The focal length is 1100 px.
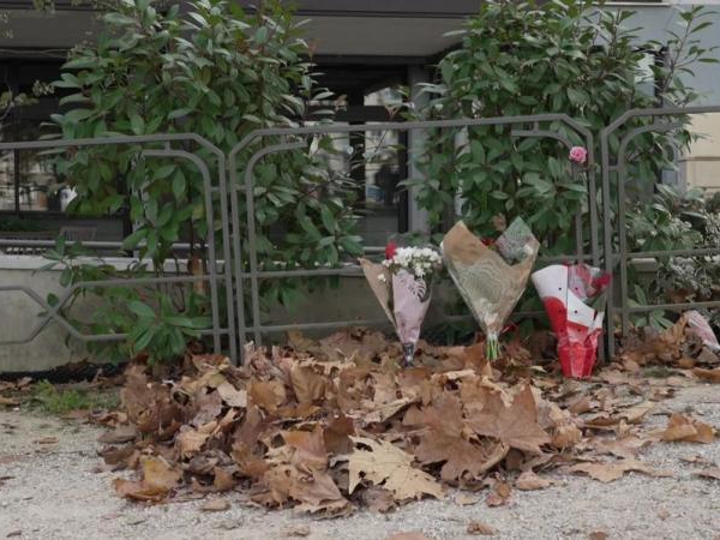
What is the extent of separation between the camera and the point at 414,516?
4003mm

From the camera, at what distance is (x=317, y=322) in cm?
711

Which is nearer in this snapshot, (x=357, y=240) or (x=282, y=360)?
(x=282, y=360)

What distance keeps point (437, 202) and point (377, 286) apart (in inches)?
33.0

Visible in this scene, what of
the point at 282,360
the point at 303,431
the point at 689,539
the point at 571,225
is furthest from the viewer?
the point at 571,225

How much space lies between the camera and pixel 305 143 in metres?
6.66

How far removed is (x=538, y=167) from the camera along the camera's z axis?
6.68 m

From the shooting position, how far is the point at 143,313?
643 centimetres

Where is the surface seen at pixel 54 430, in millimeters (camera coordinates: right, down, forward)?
(-1581, 829, 5701)

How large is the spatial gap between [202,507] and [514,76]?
375cm

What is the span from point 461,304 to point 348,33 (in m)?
7.35

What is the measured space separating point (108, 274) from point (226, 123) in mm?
1191

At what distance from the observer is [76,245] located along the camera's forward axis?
6908mm

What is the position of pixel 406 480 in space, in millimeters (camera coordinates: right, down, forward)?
(176, 803, 4195)

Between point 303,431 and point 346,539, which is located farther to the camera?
point 303,431

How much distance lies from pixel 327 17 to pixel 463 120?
6.25 m

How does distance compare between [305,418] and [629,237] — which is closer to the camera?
[305,418]

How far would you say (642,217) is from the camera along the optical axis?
693 cm

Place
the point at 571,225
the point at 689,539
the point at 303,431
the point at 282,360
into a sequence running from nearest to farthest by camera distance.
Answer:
the point at 689,539, the point at 303,431, the point at 282,360, the point at 571,225

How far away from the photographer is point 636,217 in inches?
272

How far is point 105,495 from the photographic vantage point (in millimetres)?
4464

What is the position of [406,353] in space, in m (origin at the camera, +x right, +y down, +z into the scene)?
(0.27, 0.48, 6.33)

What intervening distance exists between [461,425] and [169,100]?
3.16 meters
